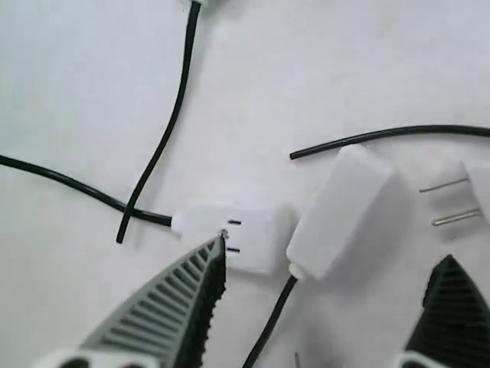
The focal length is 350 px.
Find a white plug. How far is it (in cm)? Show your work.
Position in the image: (332, 220)
Endpoints: (300, 279), (372, 152)
Size in pixels = √((372 − 300)² + (279 − 152)²) = 146 px
Actual size ≈ 5.5 cm
Depth = focal length × actual size ÷ size in pixels = 350 × 5.5 ÷ 146 = 13.2 cm
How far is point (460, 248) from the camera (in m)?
0.116
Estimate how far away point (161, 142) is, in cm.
15.1
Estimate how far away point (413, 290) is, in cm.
12.3
